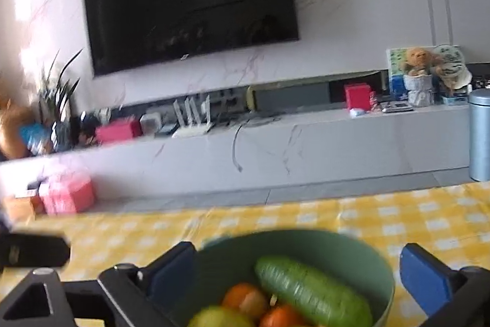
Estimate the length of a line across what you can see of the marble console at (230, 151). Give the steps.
True size ≈ 31.5 cm
Edges: (228, 127), (234, 190)
Size in the image = √((234 - 228)² + (190 - 127)²) = 63 px
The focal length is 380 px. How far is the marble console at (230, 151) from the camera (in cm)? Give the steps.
Depth = focal length · true size / size in the image = 380 · 31.5 / 63 = 190.0 cm
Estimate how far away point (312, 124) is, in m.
1.764
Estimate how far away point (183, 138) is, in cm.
181.8
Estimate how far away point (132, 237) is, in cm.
56.7
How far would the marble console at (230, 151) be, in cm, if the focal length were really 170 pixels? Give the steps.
Depth = focal length · true size / size in the image = 170 · 31.5 / 63 = 85.0 cm
